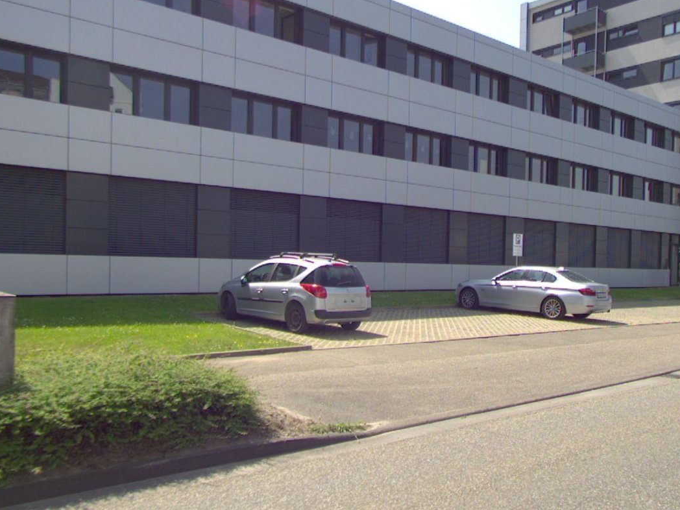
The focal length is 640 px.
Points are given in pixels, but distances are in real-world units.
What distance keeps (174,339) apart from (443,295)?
13377 mm

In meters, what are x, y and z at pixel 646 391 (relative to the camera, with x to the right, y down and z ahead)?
(4.06, 1.74, 8.43)

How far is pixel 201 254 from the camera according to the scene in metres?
20.5

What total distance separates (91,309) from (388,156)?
14.2 metres

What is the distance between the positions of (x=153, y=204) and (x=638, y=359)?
14.1 meters

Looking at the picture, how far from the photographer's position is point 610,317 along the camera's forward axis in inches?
755

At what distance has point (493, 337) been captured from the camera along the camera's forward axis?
13.7 metres

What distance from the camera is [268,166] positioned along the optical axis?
21.8 metres

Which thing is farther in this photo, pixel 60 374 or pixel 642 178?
pixel 642 178

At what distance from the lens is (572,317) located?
18.5 meters

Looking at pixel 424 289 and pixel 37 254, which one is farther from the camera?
pixel 424 289

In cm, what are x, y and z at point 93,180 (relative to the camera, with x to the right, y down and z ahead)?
(-697, -201, 1840)

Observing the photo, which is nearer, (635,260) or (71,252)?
(71,252)

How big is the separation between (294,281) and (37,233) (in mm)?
8524

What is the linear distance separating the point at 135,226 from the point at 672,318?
1648 cm

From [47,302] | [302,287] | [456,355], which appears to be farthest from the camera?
[47,302]

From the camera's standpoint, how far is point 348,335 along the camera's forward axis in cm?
1301

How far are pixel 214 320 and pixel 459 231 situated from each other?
51.9ft

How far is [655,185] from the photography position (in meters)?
39.9

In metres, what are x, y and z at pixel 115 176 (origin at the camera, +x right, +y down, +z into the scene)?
(-6.50, -2.19, 18.85)

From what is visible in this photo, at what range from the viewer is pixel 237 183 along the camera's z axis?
21.1 metres

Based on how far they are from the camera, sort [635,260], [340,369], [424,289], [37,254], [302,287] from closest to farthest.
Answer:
[340,369] < [302,287] < [37,254] < [424,289] < [635,260]

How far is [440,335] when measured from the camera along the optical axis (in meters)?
13.6
